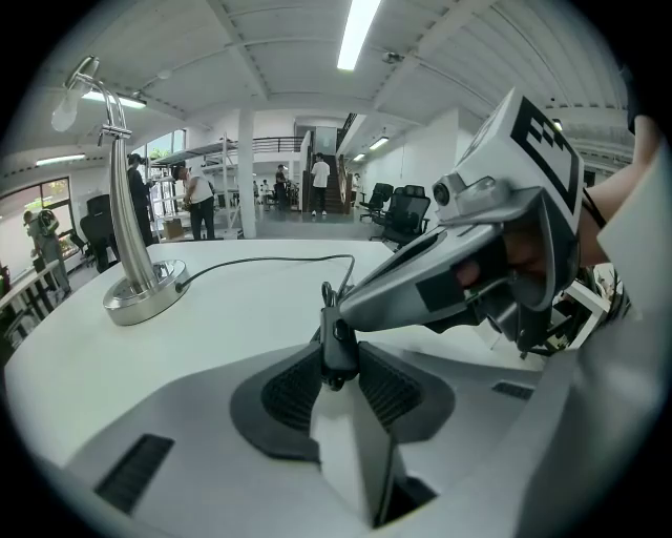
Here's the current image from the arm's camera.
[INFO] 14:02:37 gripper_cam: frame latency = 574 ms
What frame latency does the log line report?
574 ms
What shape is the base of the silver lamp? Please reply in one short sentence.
The lamp's base is round, like a thick disc.
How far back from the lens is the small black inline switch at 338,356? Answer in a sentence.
From the viewpoint of this photo, the small black inline switch at 338,356 is 0.10m away.
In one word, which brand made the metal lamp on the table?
Unknown
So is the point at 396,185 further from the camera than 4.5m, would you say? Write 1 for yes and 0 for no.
0
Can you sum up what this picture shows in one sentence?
A fisheye view shows a hand-held gripper at a white table with a silver lamp and its black cord, while several people stand in a large workshop-like room behind.
